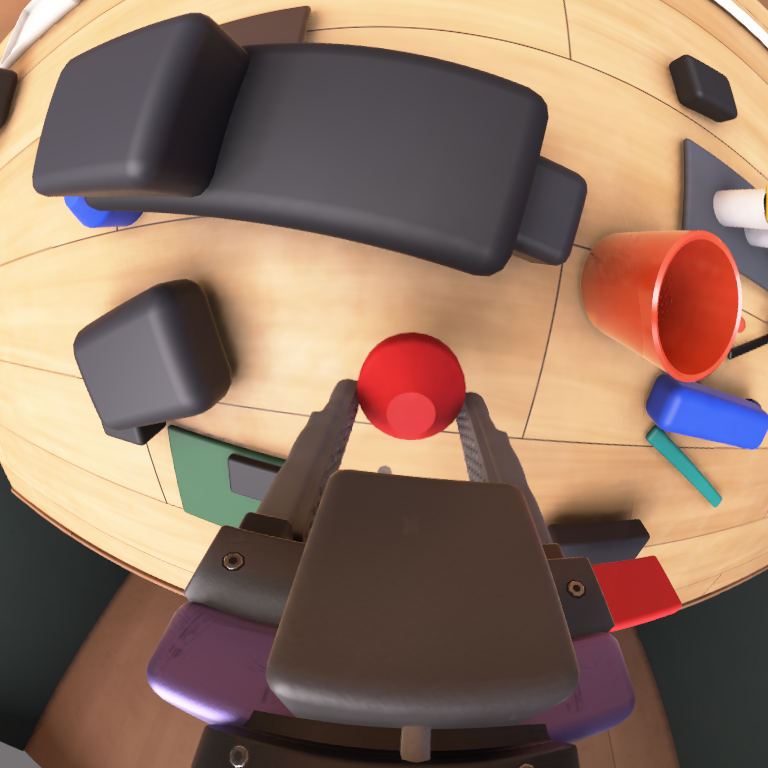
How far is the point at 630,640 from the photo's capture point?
1.294m

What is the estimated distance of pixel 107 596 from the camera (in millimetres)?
1262

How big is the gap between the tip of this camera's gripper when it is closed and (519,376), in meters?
0.089

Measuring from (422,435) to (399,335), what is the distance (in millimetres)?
47

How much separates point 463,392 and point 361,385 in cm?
4.7

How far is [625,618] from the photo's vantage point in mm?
142

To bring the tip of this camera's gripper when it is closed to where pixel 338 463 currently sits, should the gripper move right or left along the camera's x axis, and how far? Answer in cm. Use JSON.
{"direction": "left", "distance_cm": 3.0}

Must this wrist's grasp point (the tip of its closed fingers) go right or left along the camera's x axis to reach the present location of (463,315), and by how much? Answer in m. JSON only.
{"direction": "right", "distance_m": 0.036}

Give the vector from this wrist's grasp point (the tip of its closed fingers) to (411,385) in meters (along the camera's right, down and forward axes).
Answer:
(-0.002, -0.008, -0.036)

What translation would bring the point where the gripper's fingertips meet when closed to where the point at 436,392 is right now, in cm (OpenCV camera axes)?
(0.9, -0.5, -3.4)

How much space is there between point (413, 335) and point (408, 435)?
0.045 m

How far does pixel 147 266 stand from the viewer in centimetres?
19.8

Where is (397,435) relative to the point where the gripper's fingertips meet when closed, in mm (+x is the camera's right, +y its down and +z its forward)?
(-7, 15, -18)

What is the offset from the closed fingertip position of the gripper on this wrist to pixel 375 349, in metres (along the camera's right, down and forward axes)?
(-0.017, -0.024, -0.017)

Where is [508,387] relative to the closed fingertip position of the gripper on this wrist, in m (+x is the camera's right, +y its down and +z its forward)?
(0.071, -0.006, 0.045)

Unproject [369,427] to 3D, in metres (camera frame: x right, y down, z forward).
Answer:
(-0.010, 0.031, 0.233)

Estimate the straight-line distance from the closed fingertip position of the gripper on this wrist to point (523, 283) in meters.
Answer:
0.103

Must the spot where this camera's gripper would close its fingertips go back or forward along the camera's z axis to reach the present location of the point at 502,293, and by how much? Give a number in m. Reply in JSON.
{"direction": "forward", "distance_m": 0.022}

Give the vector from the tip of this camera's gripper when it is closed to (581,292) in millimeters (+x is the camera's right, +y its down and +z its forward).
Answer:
(112, -66, 11)

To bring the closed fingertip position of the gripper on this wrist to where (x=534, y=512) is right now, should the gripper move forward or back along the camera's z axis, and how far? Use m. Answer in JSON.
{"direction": "back", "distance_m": 0.084}
